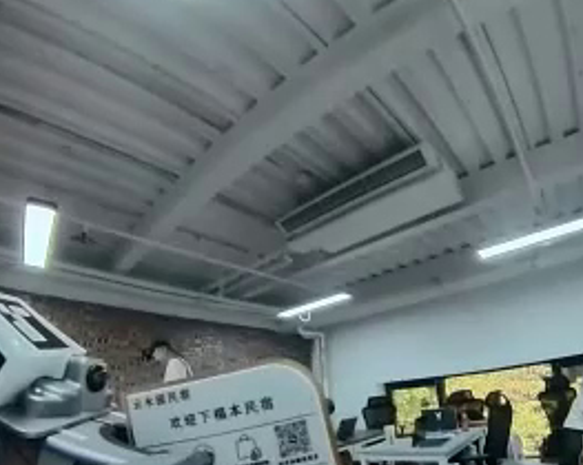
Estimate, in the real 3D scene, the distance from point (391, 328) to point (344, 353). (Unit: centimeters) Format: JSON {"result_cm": 94.1}
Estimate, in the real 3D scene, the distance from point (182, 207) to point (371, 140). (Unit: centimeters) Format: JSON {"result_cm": 144.6}
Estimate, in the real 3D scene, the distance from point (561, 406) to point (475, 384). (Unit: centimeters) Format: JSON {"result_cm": 118.3}
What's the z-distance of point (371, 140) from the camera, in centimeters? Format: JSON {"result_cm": 233.7}
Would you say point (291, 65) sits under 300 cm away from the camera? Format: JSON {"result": true}
